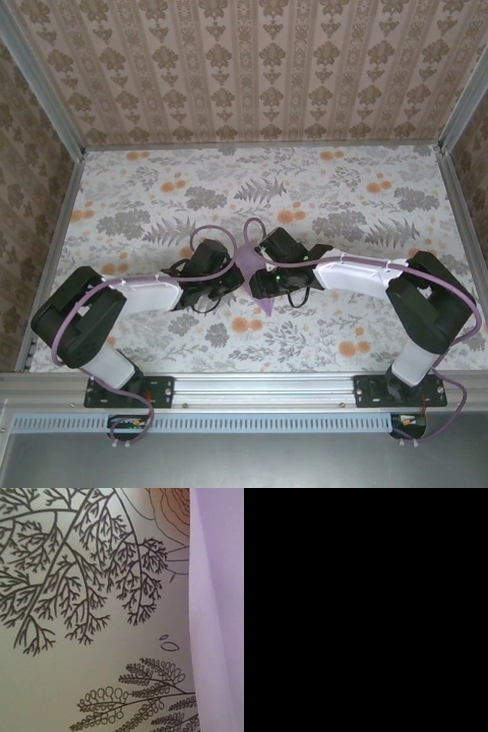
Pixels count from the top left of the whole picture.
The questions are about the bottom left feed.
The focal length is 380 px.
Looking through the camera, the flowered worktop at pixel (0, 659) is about 8.6 centimeters away.
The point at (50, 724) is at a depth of 9.2 centimeters.
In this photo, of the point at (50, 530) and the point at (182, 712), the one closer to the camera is the point at (50, 530).
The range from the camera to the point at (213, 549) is 10.3 centimeters.
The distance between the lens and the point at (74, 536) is 9.1 centimeters.
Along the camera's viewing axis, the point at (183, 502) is 10.3 centimeters out.
